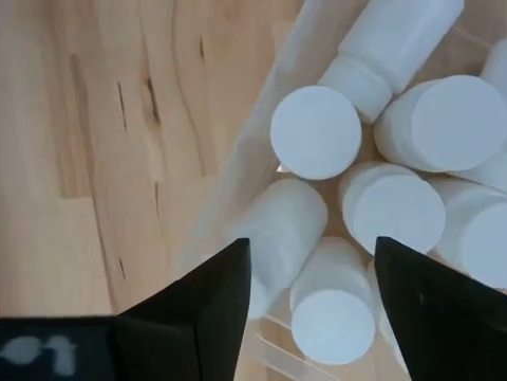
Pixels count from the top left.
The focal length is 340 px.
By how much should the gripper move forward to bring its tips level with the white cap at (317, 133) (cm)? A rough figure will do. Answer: 4 cm
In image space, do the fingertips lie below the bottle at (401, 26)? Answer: yes
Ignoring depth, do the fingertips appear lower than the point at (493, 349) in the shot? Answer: no
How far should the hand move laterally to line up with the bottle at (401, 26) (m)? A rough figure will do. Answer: right by 0.04 m
